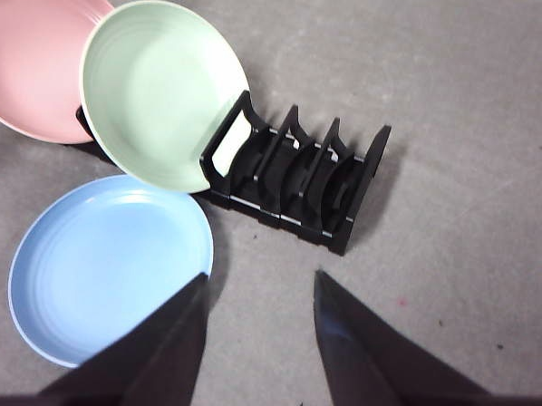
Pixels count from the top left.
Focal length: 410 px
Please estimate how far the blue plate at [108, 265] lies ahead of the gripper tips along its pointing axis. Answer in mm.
259 mm
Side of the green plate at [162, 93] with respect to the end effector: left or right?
left
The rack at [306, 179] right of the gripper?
yes
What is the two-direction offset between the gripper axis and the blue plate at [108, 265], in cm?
left: 15.5 cm; down: 15.4 cm
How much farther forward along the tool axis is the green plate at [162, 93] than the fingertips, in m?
0.353 m
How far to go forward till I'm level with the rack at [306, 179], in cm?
25.3 cm
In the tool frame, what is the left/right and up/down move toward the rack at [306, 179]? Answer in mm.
right: 44 mm; down: 59 mm
